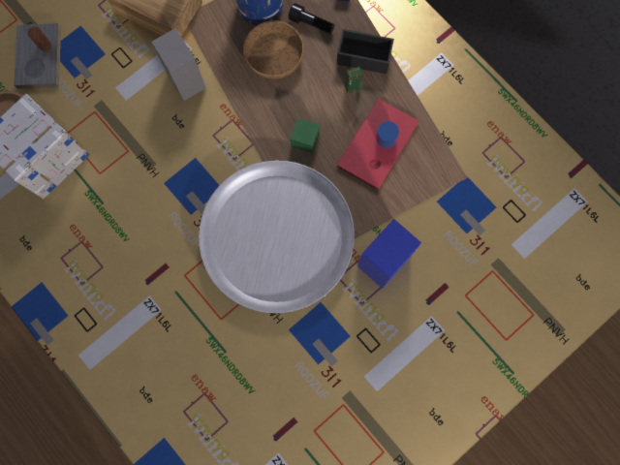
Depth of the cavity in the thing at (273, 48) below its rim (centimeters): 1.9
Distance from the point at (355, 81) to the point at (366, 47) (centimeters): 7.6
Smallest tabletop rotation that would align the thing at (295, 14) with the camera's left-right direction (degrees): 26
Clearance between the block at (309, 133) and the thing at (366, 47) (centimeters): 10.5
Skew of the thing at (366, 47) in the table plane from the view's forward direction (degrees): 74
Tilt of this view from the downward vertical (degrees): 12
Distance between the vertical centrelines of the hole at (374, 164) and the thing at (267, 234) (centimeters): 16.7
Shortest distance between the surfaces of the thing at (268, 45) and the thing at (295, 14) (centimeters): 1.5
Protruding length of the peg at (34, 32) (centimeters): 3.8
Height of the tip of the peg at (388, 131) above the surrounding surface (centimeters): 2.7
